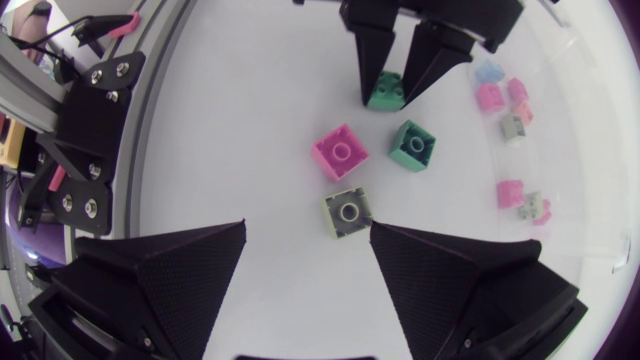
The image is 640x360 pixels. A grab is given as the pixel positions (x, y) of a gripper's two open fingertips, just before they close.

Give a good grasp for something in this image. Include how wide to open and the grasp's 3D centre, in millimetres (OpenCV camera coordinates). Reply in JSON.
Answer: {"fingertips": [[383, 133], [430, 164]], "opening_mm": 54, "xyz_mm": [86, -17, 189]}

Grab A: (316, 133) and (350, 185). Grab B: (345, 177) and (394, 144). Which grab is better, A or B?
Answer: A

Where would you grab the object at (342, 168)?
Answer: [[309, 176], [361, 138]]

